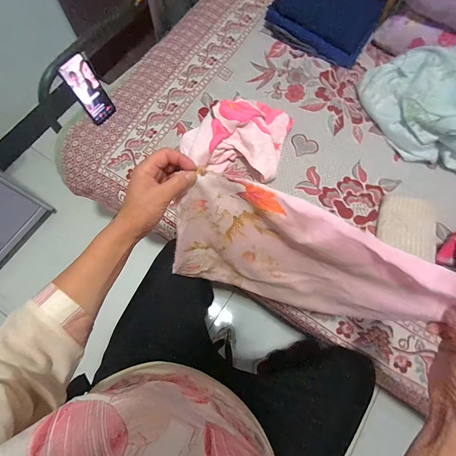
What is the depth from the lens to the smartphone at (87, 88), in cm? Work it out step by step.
Opposite edges: (66, 60), (108, 118)
Physical span across the line of sight ≈ 18.7 cm
Apparent span = √((108 − 66)² + (118 − 60)²) = 72 px
Focal length ≈ 260 px
Depth = focal length × physical span / apparent span = 260 × 18.7 / 72 = 67.5 cm
